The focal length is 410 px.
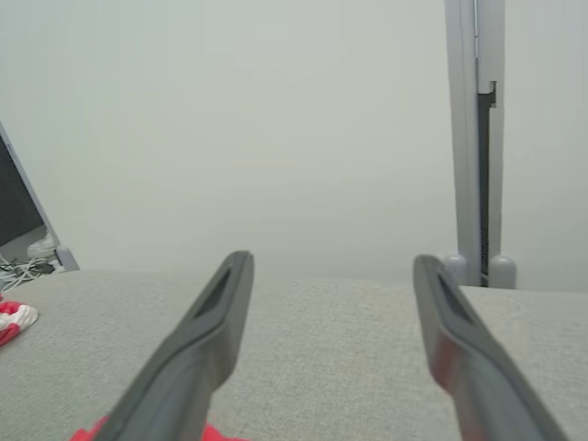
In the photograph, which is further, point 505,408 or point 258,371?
point 258,371

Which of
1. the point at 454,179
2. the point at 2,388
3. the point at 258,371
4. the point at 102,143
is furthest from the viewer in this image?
the point at 102,143

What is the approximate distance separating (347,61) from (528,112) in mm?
254

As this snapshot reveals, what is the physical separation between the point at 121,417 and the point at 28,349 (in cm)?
42.9

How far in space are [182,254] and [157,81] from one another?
0.355m

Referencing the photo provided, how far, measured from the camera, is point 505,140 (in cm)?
52.5

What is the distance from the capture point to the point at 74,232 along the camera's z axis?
1.051 metres

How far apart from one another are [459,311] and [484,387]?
0.80 inches

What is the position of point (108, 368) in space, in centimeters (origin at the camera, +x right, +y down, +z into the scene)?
(-15.5, 12.4, 34.9)

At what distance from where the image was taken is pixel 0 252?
1827mm

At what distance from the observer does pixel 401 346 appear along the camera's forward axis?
0.293 metres

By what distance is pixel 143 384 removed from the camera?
69mm

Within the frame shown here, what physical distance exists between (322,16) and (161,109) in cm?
34.8

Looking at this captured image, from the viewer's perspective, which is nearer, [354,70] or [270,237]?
[354,70]

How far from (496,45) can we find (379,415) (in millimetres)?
466

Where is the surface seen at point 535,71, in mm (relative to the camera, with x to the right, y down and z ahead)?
(297, -186, 478)

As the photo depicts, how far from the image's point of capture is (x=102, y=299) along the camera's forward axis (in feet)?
1.616

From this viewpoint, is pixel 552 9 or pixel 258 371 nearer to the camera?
pixel 258 371

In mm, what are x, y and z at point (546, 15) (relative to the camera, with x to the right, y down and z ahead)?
(295, -241, 452)

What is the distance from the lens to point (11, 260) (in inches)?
67.28

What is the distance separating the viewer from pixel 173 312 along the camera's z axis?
0.420m

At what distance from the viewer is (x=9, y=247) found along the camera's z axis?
184.1 centimetres

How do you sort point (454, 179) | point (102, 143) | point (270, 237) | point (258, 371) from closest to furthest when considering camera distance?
point (258, 371) → point (454, 179) → point (270, 237) → point (102, 143)
